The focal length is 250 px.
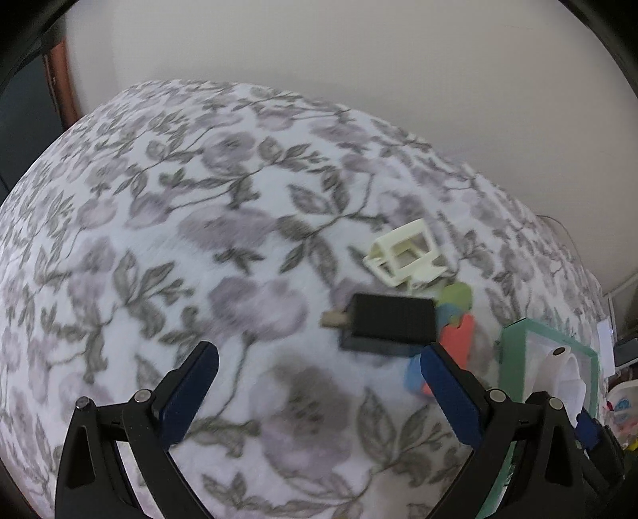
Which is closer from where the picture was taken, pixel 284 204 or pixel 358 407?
pixel 358 407

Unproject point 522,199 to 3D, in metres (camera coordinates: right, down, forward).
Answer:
(0.367, -0.135, 0.310)

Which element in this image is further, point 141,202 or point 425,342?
point 141,202

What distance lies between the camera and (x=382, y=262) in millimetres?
189

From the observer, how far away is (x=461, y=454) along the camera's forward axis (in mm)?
126

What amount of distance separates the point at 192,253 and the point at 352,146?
21.5 cm

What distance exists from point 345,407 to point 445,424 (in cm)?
8.1

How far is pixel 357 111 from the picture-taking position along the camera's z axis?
312mm

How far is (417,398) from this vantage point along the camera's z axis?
14.6 centimetres

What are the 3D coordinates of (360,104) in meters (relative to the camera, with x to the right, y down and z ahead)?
(0.069, -0.277, 0.326)

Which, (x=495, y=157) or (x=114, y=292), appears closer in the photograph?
(x=114, y=292)

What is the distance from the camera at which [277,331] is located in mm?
155

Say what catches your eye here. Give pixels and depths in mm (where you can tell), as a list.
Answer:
- black box (389, 325): 128 mm
- cream plastic clip (407, 253): 187 mm
- teal box (546, 359)

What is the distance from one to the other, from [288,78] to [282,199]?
0.301 m

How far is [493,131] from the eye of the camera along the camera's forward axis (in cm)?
25.8

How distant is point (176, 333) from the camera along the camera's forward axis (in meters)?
0.141

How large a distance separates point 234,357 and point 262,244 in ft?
0.281

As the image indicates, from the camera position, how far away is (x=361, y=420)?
0.443ft
